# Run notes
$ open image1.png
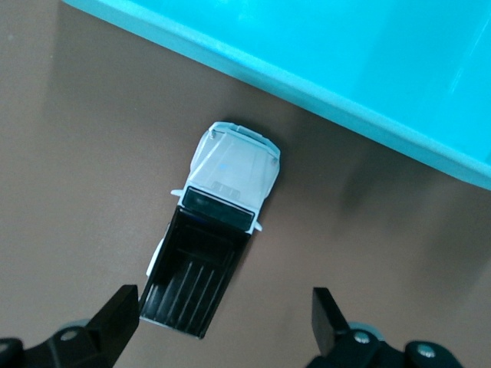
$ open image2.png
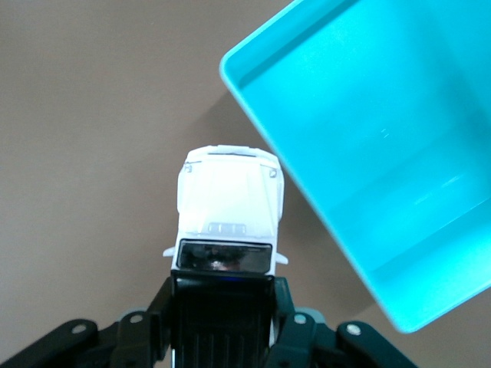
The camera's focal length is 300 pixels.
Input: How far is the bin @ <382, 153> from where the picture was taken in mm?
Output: 358 mm.
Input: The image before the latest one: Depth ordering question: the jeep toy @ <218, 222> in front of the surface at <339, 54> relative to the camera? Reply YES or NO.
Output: YES.
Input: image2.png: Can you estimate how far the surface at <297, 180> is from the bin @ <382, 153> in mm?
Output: 167 mm.
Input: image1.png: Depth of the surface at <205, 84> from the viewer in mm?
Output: 192 mm.
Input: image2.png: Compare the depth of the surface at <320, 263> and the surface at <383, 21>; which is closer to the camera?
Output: The surface at <383, 21>.
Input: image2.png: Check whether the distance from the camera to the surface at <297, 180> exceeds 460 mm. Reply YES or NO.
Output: NO.
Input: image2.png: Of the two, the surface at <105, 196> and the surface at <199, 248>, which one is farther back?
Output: The surface at <105, 196>.
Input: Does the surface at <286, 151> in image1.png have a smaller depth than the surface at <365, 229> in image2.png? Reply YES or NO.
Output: YES.
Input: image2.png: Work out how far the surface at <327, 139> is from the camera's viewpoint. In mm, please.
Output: 352 mm.
